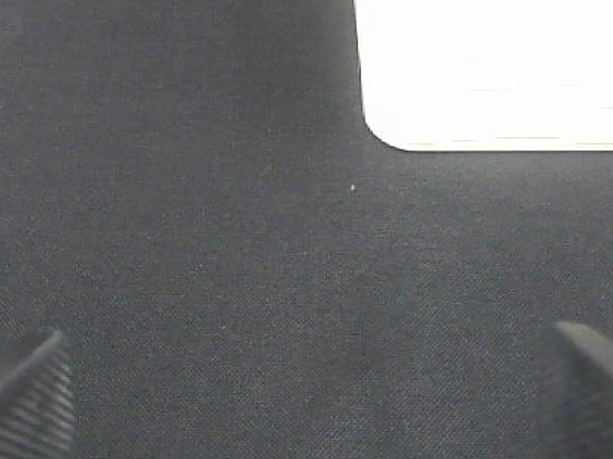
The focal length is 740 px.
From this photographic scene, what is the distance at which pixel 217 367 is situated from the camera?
15.12 inches

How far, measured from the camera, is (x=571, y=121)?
438mm

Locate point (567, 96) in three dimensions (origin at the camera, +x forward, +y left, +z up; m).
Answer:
(0.420, -0.147, 0.075)

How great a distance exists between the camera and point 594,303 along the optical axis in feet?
1.332

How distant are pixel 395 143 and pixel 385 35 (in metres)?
0.083

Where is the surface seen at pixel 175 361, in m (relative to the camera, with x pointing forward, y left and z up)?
(0.386, 0.067, -0.067)

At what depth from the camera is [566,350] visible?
0.112m

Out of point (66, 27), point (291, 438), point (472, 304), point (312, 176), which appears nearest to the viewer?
point (291, 438)

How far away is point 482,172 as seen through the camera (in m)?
0.460

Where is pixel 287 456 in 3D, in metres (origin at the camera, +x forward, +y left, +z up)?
(0.358, 0.009, -0.106)

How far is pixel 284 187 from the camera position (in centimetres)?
45.3

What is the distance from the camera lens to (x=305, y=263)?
0.421 m

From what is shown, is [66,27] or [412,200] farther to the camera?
[66,27]

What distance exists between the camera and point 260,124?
0.483 metres

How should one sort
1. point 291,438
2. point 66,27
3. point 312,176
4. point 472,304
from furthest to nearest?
1. point 66,27
2. point 312,176
3. point 472,304
4. point 291,438

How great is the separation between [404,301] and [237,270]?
0.307ft

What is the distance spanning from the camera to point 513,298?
16.06 inches

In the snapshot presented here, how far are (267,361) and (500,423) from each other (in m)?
0.117

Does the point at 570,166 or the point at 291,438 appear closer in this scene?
the point at 291,438

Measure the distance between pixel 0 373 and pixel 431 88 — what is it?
35.1cm

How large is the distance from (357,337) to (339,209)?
84 millimetres

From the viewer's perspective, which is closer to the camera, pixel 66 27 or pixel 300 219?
pixel 300 219

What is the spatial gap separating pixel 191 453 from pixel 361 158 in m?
0.205
